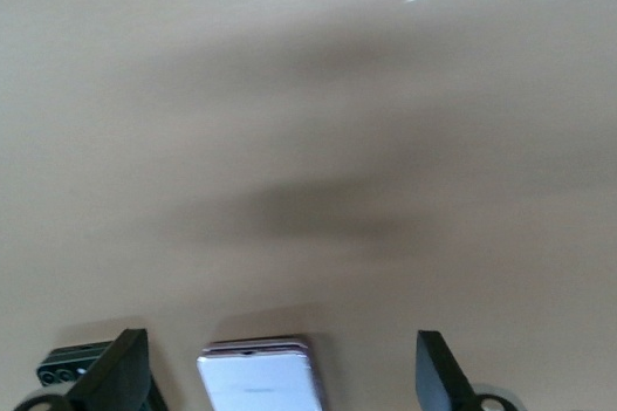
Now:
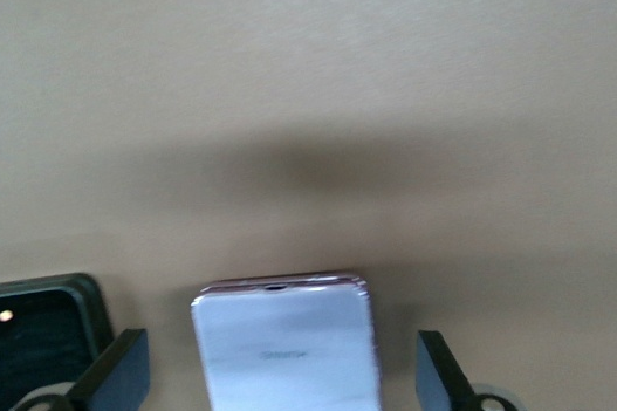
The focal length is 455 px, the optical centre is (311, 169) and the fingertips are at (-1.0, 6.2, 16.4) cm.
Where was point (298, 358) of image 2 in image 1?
[269, 392]
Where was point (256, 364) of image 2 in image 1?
[242, 396]
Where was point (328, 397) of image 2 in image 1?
out of view
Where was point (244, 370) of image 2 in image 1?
[235, 399]
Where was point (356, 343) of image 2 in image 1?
[303, 385]
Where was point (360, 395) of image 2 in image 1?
out of view
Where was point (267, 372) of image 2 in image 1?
[250, 401]
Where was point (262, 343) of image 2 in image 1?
[244, 384]
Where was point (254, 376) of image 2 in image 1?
[242, 403]
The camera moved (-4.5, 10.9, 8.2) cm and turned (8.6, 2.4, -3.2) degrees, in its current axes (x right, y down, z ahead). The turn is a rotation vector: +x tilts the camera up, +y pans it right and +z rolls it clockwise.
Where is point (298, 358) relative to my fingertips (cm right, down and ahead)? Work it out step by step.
Same point in image 1: (269, 392)
Lens distortion: small
Corrected for the turn = (269, 392) rotated by (-8.6, -2.4, 3.2) degrees = (229, 482)
Shift in y = 482 - 358 = 124 px
Pixels from centre = 482 - 169 = 313 px
Depth = (focal length * move down - pixels from centre * move ahead) / shift = (455 * 10.9 - 313 * 8.2) / 124 = (4959.5 - 2566.6) / 124 = 2392.9 / 124 = 19.3 cm
Right of the camera = (x - centre x) * depth / focal length = (298 - 311) * 19.3 / 455 = -0.6 cm
Down from the camera = (y - centre y) * depth / focal length = (358 - 169) * 19.3 / 455 = 8.0 cm
From the fingertips = (right, down, depth) - fingertips = (-0.6, 8.0, 19.3) - (-1.0, 6.2, 16.4) = (0.4, 1.8, 2.9) cm
Would the fingertips close on that exact spot? no
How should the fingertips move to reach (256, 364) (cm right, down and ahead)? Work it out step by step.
Same point in image 1: (242, 396)
Lens distortion: small
Corrected for the turn = (242, 396) rotated by (-8.6, -2.4, 3.2) degrees = (199, 486)
Shift in y = 486 - 364 = 122 px
Pixels from centre = 486 - 169 = 317 px
Depth = (focal length * move down - pixels from centre * move ahead) / shift = (455 * 10.9 - 317 * 8.2) / 122 = (4959.5 - 2599.4) / 122 = 2360.1 / 122 = 19.3 cm
Right of the camera = (x - centre x) * depth / focal length = (256 - 311) * 19.3 / 455 = -2.3 cm
Down from the camera = (y - centre y) * depth / focal length = (364 - 169) * 19.3 / 455 = 8.3 cm
From the fingertips = (right, down, depth) - fingertips = (-2.3, 8.3, 19.3) - (-1.0, 6.2, 16.4) = (-1.3, 2.1, 2.9) cm
Would the fingertips close on that exact spot? no
